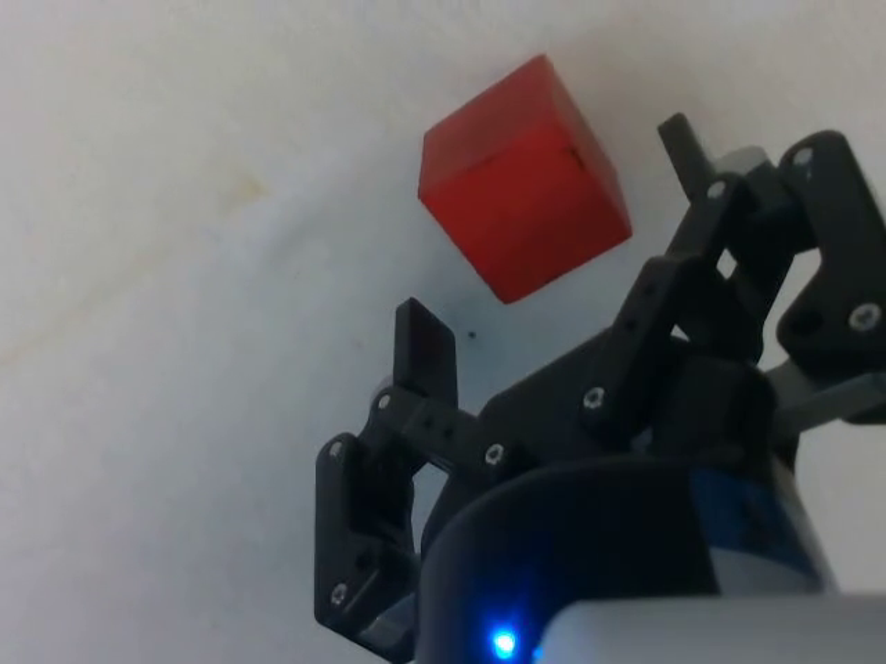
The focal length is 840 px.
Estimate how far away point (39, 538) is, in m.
0.425
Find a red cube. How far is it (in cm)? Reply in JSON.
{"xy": [518, 183], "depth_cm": 25.0}
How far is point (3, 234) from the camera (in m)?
0.324
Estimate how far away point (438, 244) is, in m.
0.322
